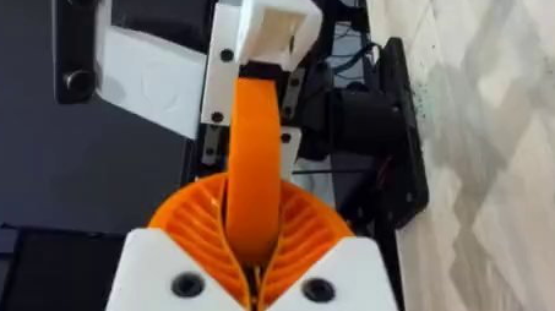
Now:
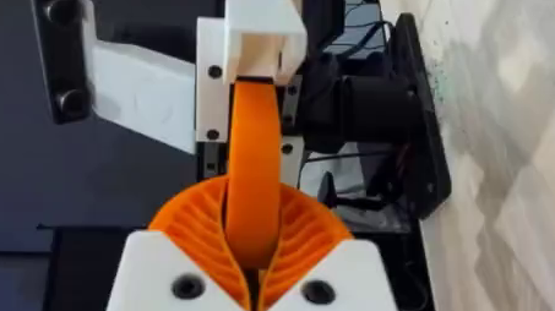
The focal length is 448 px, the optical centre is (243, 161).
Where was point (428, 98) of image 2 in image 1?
[411, 115]
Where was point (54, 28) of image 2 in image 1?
[72, 8]
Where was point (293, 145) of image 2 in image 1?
[292, 137]
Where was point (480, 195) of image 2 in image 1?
[457, 203]
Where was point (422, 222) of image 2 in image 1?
[397, 232]
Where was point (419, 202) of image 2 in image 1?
[397, 212]
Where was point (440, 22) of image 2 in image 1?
[427, 46]
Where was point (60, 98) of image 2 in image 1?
[67, 78]
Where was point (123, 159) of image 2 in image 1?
[96, 165]
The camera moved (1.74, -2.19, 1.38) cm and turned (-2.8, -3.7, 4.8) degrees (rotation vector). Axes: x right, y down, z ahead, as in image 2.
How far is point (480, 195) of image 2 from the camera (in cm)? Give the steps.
In image 1: (457, 203)
Lens distortion: small
Corrected for the turn = (457, 203) rotated by (2.8, 3.7, -4.8) degrees = (495, 162)
Parallax in y = 162 - 195 = -33 px
Pixels from centre = 162 - 161 = 1 px
Depth = (focal length · move down - pixels from centre · move ahead) / parallax = (448 · (-2.19) - 1 · 1.38) / (-33) = (-981.12 - 1.38) / (-33) = -982.5 / (-33) = 29.8 cm
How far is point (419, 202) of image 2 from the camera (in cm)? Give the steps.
In image 1: (397, 212)
Lens distortion: small
Corrected for the turn = (397, 212) rotated by (2.8, 3.7, -4.8) degrees = (432, 176)
Parallax in y = 176 - 202 = -26 px
Pixels from centre = 176 - 161 = 15 px
Depth = (focal length · move down - pixels from centre · move ahead) / parallax = (448 · (-2.19) - 15 · 1.38) / (-26) = (-981.12 - 20.7) / (-26) = -1001.82 / (-26) = 38.5 cm
